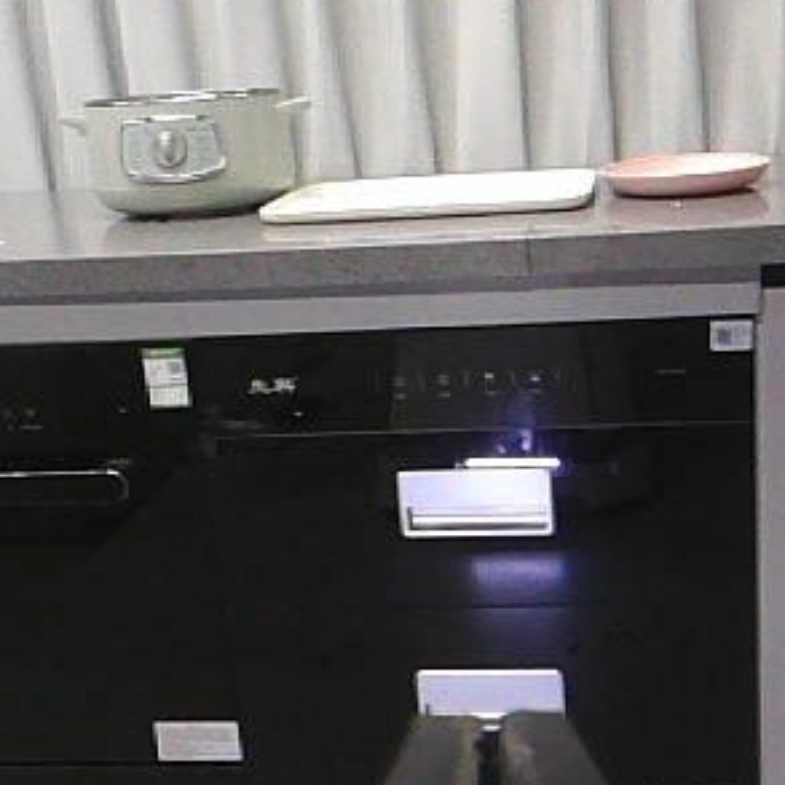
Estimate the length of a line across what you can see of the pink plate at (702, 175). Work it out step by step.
Actual size ≈ 17.5 cm
Opposite edges: (604, 175), (759, 175)
Size in pixels = 759 - 604 = 155 px
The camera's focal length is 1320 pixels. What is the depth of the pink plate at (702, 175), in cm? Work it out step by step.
Depth = focal length · actual size / size in pixels = 1320 · 17.5 / 155 = 149.0 cm
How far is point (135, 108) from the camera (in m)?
1.524
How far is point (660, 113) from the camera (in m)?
1.869
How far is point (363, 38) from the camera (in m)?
1.896
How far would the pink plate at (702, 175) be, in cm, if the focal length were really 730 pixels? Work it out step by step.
Depth = focal length · actual size / size in pixels = 730 · 17.5 / 155 = 82.4 cm
